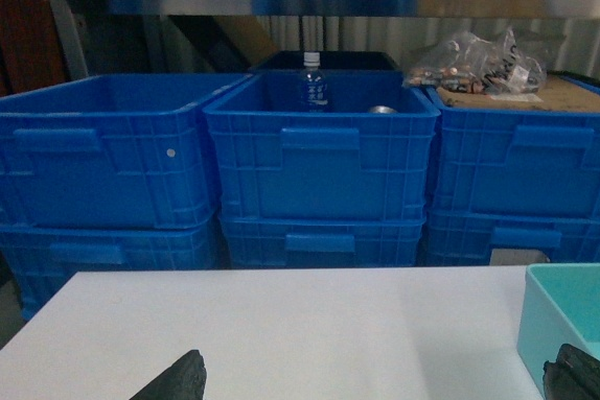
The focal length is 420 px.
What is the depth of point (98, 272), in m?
0.595
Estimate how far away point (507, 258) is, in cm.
69.9
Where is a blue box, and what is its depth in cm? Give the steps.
Position in the image: (347, 162)
Opposite edges: (215, 146), (429, 146)
Size in the image = 429 - 215 = 214 px
Physical size ~ 29.2 cm
Depth = focal length * physical size / size in the image = 420 * 29.2 / 214 = 57.3 cm
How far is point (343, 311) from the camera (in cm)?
52.7
